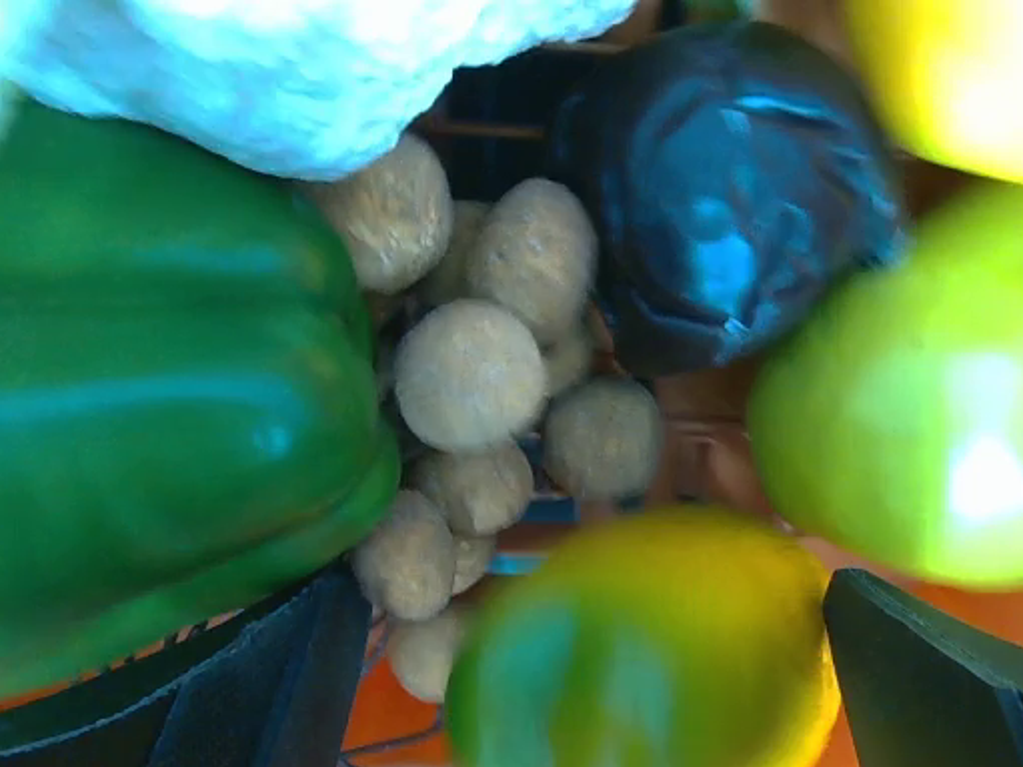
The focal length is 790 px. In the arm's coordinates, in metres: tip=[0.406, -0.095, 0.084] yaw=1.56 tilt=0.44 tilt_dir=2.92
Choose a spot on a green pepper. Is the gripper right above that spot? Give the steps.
Green pepper: at (183, 439)
Where the gripper would land: (596, 581)
Offset right in the picture ≈ -0.050 m
Offset up in the picture ≈ 0.047 m
Picture right, in the arm's axes = (cos(yaw), sin(yaw)) = (cos(1.56), sin(1.56)) = (0.011, 1.000)
Picture up, in the arm's axes = (-sin(yaw), cos(yaw)) = (-1.000, 0.011)
Move = offset right × picture right + offset up × picture up = -0.050 × (0.011, 1.000) + 0.047 × (-1.000, 0.011) = (-0.048, -0.049) m
New position = tip + move = (0.406, -0.095) + (-0.048, -0.049) = (0.358, -0.144) m
Distance to move = √((-0.048)² + (-0.049)²) = 0.069 m
Lined up (within 0.02 m)? 0.069 ≥ 0.02, so no
